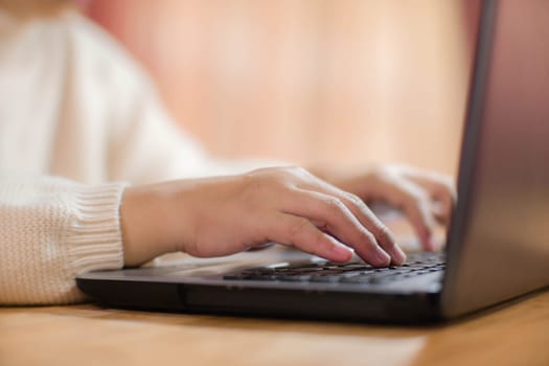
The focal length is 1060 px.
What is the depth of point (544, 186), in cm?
62.4
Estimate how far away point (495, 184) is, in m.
0.56
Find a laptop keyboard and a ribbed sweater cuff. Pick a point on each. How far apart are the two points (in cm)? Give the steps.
Laptop keyboard: at (345, 271), depth ~ 65.0 cm
Ribbed sweater cuff: at (96, 229), depth ~ 70.3 cm
Gap across the image ~ 16.4 cm
Depth gap = 70.3 - 65.0 = 5.3 cm
Straight-line distance = sqrt(gap across the image**2 + depth gap**2) = sqrt(16.4**2 + 5.3**2) = 17.2 cm
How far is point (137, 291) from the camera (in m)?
0.64
